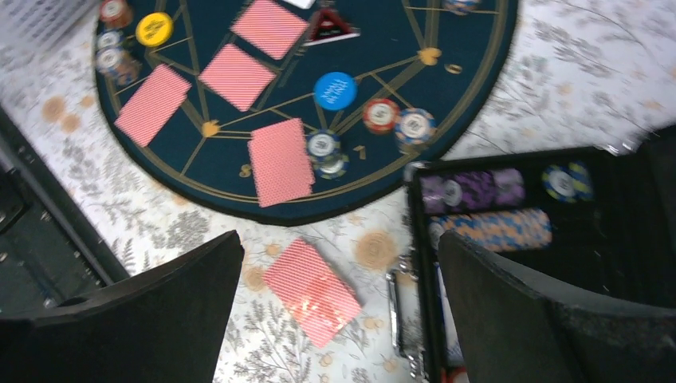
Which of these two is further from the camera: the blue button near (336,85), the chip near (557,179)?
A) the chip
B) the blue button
B) the blue button
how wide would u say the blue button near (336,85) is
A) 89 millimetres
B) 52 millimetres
B) 52 millimetres
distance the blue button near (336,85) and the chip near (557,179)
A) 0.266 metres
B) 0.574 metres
A) 0.266 metres
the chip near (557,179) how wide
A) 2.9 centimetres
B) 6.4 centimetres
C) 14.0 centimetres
A) 2.9 centimetres
